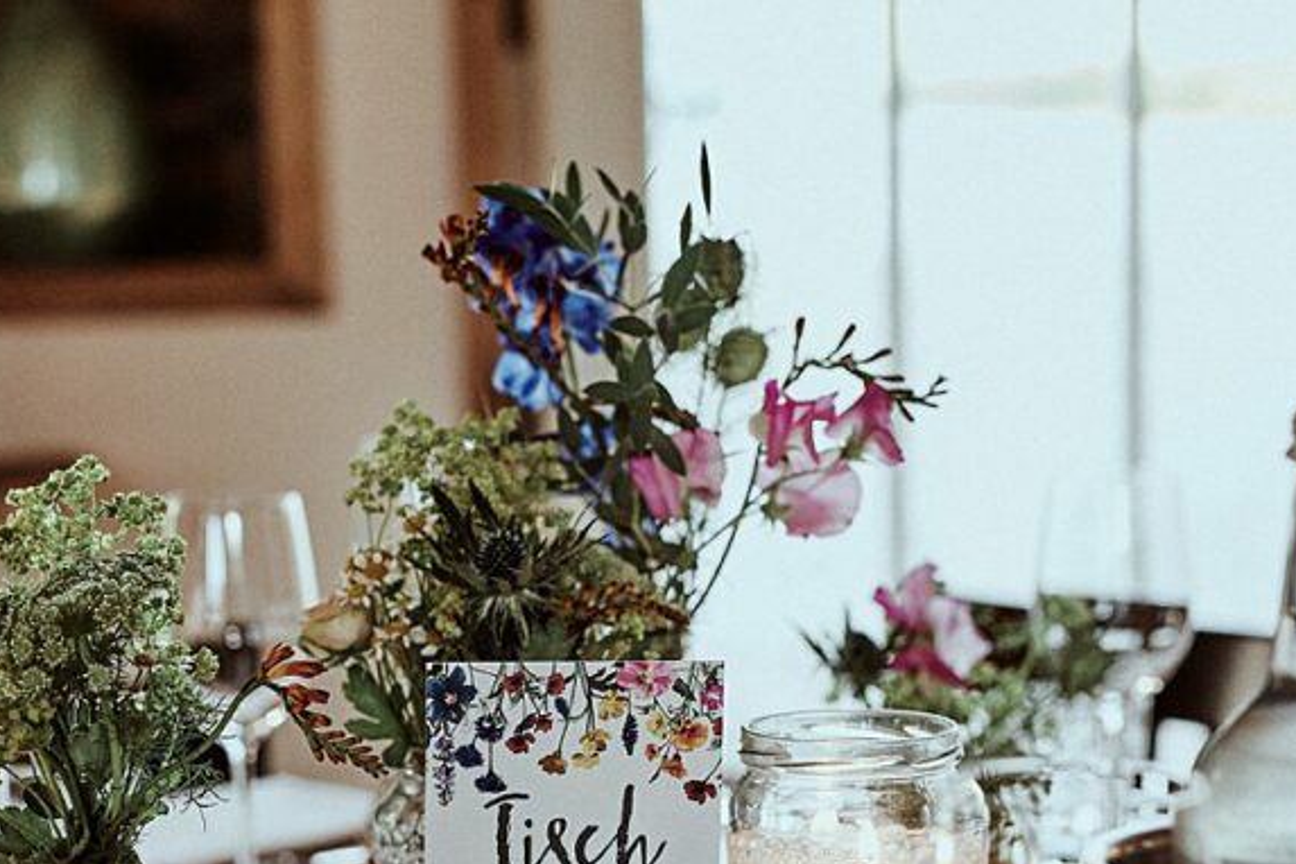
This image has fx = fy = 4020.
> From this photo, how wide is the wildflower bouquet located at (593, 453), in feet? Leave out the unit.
0.6
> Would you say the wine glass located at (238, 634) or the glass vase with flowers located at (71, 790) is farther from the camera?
wine glass
